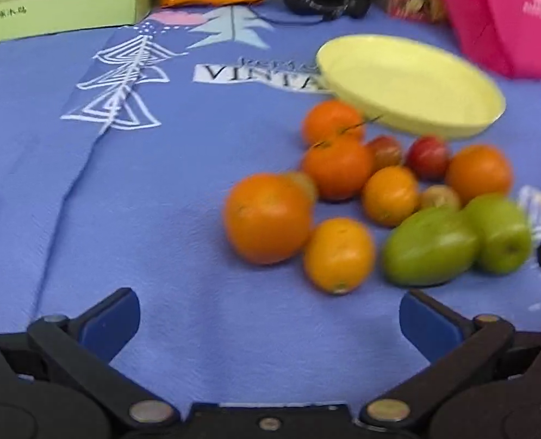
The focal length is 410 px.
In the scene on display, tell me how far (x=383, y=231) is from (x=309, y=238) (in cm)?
5.3

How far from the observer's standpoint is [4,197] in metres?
0.20

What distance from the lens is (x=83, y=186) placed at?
22.7 centimetres

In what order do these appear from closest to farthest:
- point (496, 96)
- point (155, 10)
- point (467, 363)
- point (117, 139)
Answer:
point (467, 363), point (117, 139), point (496, 96), point (155, 10)

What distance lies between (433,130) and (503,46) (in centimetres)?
21.7

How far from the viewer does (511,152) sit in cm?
29.6

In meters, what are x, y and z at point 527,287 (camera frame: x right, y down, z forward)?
(0.140, 0.039, 0.188)

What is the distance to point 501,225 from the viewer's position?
0.18m

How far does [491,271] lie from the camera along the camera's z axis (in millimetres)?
189

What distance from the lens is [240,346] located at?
16.5 centimetres

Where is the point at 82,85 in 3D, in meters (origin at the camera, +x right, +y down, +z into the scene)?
(-0.167, -0.118, 0.320)

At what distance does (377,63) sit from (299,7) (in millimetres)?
169

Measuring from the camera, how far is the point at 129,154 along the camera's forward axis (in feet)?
0.83

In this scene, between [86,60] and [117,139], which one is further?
[86,60]

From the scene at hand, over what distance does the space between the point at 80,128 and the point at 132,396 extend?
0.825 feet

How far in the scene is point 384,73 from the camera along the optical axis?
383mm

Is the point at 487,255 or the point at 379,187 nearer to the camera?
the point at 487,255

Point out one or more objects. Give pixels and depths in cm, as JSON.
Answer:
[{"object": "elongated green fruit", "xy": [430, 245], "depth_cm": 18.0}]
